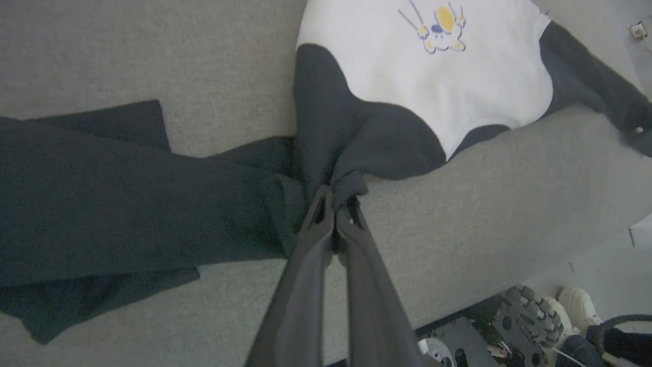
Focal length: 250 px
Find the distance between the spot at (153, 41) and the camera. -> 16.5 cm.
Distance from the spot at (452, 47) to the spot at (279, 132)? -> Just about 18.2 cm.
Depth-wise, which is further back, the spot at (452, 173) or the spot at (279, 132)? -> The more distant is the spot at (452, 173).
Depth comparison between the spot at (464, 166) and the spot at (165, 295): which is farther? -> The spot at (464, 166) is further away.
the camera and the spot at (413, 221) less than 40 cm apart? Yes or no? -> yes
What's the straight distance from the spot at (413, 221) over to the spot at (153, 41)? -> Estimated: 23.2 cm.
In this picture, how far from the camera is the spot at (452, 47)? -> It's 23.0 cm away.
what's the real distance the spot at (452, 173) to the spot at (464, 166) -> About 1.7 cm apart.
